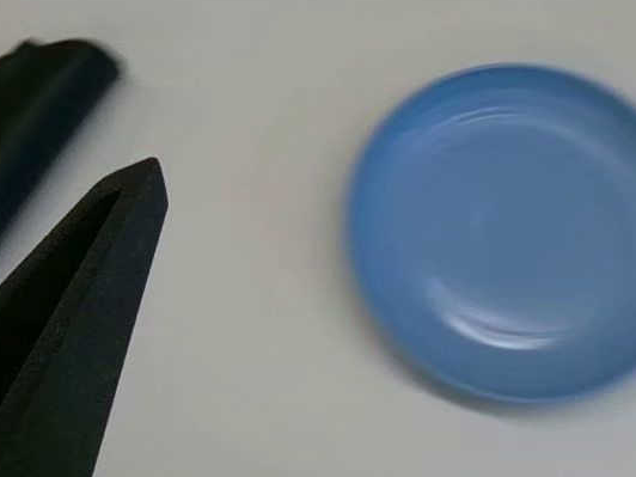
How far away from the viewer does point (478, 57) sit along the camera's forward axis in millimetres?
504

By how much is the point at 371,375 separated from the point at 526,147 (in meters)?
0.171

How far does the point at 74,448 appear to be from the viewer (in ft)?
0.315

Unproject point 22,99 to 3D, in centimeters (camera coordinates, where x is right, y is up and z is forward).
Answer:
(-16.7, 8.0, 45.4)

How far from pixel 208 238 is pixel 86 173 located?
89mm

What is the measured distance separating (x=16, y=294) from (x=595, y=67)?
1.544 ft

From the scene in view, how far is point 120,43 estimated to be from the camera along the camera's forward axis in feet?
1.723

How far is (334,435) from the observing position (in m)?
0.417

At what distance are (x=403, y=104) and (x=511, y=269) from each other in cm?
11.8

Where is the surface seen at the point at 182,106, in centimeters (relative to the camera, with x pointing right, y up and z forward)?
(-8.6, 8.5, 50.2)

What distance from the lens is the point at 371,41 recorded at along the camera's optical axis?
0.514 meters

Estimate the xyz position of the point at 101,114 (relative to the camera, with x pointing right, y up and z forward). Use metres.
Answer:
(-0.137, 0.080, 0.503)

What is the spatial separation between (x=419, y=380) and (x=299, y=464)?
0.078 meters

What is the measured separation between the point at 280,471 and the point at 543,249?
19.4 centimetres

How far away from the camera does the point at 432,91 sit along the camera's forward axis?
468 mm

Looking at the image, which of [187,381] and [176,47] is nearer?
[187,381]

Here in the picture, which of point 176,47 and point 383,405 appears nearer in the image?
point 383,405

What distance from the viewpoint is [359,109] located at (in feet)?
1.621

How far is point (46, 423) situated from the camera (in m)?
0.088

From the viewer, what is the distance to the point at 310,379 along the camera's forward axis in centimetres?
42.9
